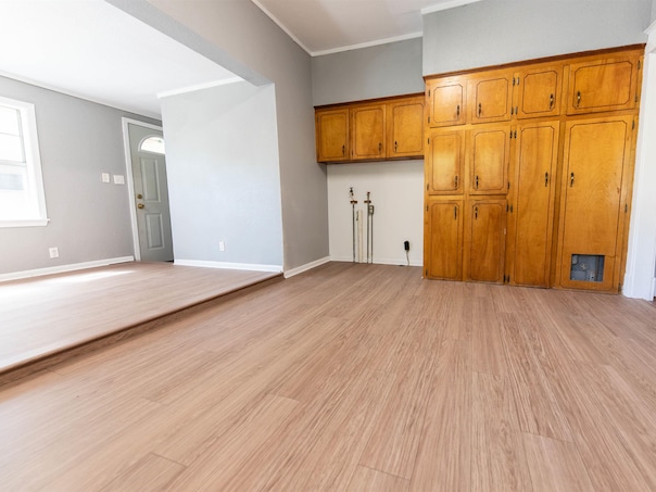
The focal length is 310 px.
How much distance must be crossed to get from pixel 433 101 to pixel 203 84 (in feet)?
9.80

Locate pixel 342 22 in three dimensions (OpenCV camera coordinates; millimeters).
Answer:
(168, -2538, 3524)

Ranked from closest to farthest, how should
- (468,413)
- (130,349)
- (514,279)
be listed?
1. (468,413)
2. (130,349)
3. (514,279)

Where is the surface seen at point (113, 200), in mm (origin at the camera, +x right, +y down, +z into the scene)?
(-3382, -718, 4952)

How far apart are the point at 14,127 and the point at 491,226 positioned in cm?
586

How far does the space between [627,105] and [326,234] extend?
3.66 meters

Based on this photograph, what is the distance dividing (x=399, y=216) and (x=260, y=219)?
6.56 ft

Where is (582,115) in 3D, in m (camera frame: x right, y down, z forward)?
(2.46, -1.26, 2.96)

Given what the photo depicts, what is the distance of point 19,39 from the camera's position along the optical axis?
306 centimetres

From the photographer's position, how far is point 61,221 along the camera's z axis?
4327 mm

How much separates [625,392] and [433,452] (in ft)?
3.49

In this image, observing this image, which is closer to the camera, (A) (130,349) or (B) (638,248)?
(A) (130,349)

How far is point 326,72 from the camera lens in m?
4.27

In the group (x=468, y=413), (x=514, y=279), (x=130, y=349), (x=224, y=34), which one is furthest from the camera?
(x=514, y=279)

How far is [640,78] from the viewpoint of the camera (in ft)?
9.06

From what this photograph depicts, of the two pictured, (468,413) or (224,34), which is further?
(224,34)

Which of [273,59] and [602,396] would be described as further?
[273,59]

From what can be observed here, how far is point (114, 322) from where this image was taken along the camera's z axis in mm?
2278

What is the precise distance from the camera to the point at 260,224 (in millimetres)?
3984

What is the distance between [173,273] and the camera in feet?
13.3

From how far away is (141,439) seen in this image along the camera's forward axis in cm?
123

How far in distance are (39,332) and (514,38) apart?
4706 mm

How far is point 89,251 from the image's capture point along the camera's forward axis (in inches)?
183
